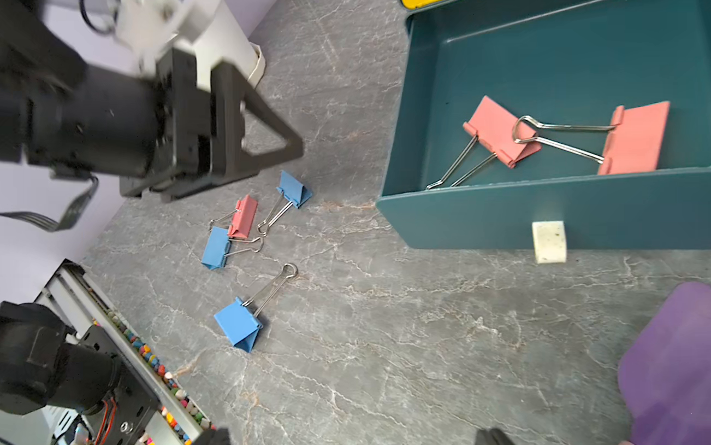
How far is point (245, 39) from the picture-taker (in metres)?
0.628

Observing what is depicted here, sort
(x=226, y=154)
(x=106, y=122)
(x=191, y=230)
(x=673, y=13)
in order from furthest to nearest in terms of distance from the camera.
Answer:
(x=191, y=230) → (x=673, y=13) → (x=226, y=154) → (x=106, y=122)

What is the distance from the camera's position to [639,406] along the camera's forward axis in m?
0.224

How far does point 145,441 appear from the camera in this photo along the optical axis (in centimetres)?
37.6

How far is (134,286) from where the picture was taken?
1.663 ft

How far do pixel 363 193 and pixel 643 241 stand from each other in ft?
0.823

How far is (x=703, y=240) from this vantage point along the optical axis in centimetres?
22.6

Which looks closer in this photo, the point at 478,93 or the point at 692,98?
the point at 692,98

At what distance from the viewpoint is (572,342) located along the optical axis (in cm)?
26.3

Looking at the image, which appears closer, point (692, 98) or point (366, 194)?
point (692, 98)

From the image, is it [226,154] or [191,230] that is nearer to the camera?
[226,154]

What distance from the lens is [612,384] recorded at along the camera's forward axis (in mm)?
241

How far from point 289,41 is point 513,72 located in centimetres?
45.6

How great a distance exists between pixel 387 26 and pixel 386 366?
455mm

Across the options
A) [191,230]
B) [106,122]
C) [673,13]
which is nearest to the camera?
[106,122]

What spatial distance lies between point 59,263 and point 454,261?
2.198 ft

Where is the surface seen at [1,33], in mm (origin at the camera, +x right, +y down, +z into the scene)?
(-122, -60, 126)

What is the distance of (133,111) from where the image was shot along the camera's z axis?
0.200 m

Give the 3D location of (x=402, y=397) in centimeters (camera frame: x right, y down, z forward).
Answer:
(3.7, 13.2, 28.9)

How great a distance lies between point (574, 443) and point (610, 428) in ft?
0.075

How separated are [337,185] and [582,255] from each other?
0.255m

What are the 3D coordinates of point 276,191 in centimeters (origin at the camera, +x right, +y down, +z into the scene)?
(-10.4, -3.6, 47.9)

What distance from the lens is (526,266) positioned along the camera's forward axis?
30.1 centimetres
